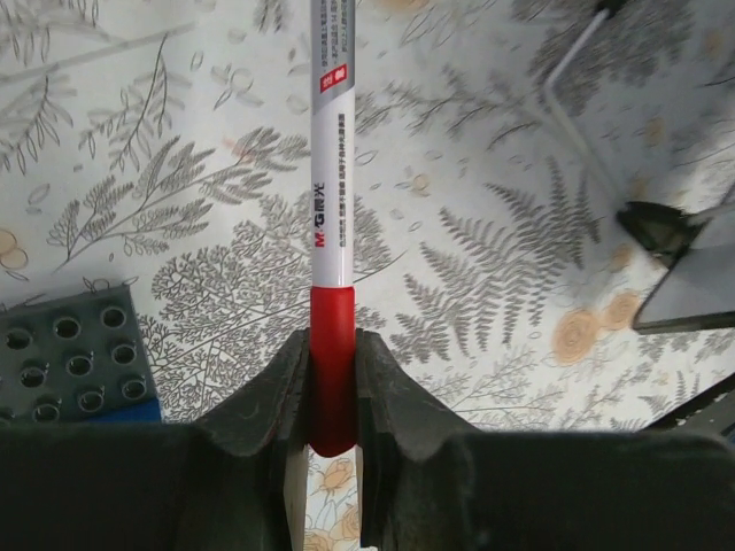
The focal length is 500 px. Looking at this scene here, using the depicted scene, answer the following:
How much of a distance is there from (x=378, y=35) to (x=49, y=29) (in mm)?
124

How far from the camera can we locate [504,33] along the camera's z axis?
239 mm

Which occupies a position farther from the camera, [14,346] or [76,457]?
[14,346]

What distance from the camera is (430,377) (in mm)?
278

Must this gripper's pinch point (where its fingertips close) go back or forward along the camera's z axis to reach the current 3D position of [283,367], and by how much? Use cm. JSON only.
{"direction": "back", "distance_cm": 4.3}

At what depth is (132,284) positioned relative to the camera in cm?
19.5

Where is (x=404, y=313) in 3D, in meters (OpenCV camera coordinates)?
(0.019, 0.020, 0.258)

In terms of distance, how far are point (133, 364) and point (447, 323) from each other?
0.521 feet

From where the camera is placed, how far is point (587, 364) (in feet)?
1.108

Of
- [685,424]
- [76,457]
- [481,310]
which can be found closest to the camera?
[76,457]

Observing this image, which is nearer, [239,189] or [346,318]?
[346,318]

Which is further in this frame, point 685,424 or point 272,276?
point 685,424

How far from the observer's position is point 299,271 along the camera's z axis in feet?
0.739

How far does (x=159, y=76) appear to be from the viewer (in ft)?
0.587

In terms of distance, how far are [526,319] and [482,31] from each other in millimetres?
161

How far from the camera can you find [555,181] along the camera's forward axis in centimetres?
27.9

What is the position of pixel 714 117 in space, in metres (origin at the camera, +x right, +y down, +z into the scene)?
(0.223, -0.101, 0.324)

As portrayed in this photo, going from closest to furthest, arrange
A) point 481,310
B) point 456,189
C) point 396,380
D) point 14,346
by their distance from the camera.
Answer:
point 396,380 < point 14,346 < point 456,189 < point 481,310

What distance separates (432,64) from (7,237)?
187mm

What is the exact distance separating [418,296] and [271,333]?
3.12 inches

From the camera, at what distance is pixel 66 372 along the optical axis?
18.4cm

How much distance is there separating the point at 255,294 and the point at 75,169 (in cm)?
8.6

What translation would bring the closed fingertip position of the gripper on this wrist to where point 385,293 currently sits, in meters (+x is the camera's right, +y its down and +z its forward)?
(0.017, -0.012, 0.100)

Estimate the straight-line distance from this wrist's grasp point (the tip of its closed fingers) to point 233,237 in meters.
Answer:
0.085

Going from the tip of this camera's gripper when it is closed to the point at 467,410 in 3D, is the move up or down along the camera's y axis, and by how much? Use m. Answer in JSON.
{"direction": "down", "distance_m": 0.061}

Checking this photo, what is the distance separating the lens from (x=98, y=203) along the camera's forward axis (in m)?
0.181

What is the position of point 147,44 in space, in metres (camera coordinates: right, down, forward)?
(-0.080, -0.084, 0.175)
